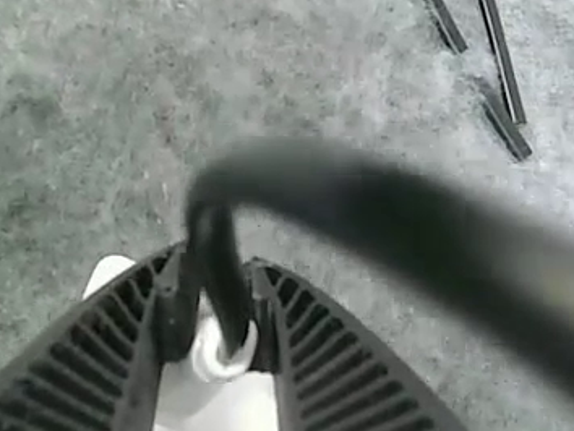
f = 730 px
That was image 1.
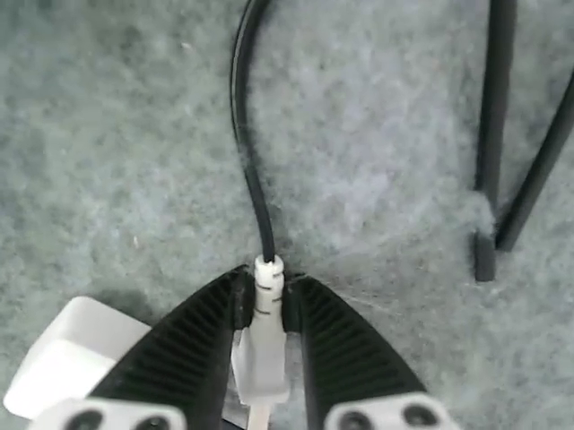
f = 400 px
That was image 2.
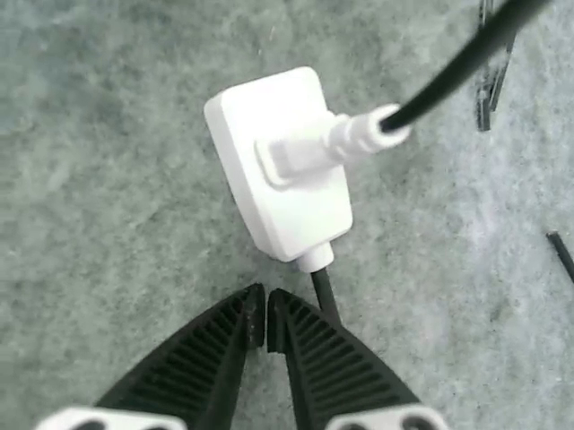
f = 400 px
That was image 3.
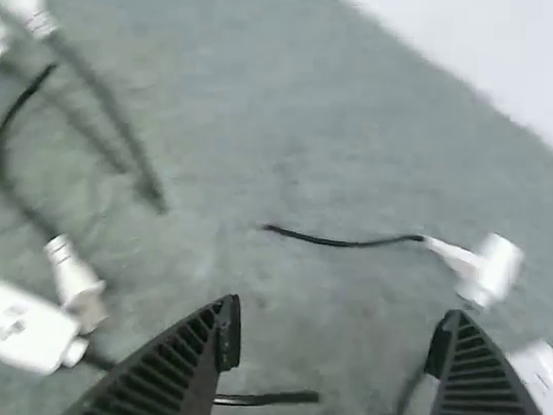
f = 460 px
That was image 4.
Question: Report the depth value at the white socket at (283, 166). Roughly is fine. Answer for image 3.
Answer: around 0.11 meters

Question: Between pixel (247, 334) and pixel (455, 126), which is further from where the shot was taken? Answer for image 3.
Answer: pixel (455, 126)

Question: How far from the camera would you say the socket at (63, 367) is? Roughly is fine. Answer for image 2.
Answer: around 0.10 meters

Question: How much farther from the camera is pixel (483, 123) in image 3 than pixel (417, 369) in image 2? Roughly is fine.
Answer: 0.03 meters

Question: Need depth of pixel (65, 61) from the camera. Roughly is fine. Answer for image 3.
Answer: around 0.10 meters

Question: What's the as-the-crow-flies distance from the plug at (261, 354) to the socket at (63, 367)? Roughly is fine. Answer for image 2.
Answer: around 0.05 meters

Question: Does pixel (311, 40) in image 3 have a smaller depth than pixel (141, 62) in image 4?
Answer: yes

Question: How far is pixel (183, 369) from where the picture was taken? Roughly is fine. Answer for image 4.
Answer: around 0.10 meters

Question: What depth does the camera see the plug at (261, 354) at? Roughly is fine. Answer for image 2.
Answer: around 0.12 meters

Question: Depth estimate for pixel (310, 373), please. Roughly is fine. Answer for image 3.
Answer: around 0.09 meters

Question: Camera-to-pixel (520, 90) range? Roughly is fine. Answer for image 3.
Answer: around 0.18 meters

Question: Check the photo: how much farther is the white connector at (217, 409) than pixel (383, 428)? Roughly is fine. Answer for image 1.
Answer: around 0.05 meters

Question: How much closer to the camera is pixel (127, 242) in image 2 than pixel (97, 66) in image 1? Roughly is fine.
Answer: 0.05 meters

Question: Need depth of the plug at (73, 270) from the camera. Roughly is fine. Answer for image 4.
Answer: around 0.25 meters

